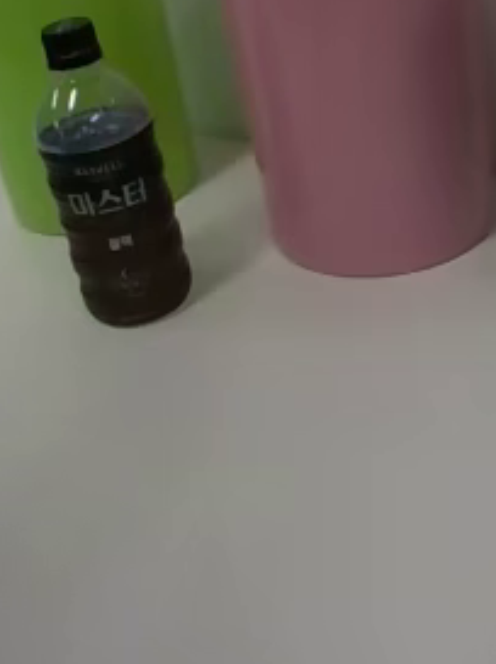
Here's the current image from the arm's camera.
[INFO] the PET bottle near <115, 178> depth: 53 cm
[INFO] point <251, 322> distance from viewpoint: 56 cm
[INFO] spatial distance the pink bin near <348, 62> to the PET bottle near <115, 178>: 14 cm
